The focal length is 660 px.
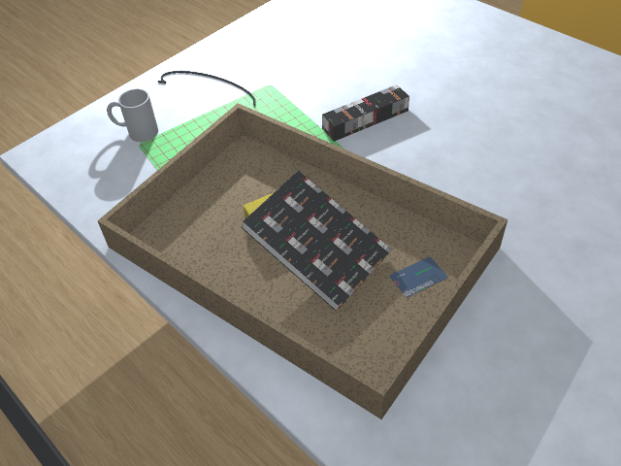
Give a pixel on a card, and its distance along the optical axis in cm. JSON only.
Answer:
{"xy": [418, 277], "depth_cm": 115.5}

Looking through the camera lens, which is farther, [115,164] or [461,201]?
[115,164]

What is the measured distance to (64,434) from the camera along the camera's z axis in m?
1.628

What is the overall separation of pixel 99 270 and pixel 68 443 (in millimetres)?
545

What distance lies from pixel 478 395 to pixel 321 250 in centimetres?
34.1

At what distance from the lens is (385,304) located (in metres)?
1.121

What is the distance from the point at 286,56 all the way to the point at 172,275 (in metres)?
0.726

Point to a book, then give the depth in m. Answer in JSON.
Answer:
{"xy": [316, 240], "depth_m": 1.139}

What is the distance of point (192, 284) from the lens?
1096 millimetres

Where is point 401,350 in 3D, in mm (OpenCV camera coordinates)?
(144, 188, 1061)

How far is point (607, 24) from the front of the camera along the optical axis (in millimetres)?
2250

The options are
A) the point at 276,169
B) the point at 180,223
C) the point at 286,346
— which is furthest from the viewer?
the point at 276,169

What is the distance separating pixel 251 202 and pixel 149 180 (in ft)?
0.653

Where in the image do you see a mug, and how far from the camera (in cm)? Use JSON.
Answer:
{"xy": [136, 116], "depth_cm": 137.5}

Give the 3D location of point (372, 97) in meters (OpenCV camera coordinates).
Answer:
(0.132, -0.291, 1.427)

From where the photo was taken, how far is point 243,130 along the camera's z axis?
4.642 ft

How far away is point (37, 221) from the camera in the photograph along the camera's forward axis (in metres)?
2.113

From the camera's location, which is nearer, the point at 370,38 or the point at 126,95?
the point at 126,95

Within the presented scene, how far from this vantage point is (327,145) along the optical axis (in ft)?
4.208

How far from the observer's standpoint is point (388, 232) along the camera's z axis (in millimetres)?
1225
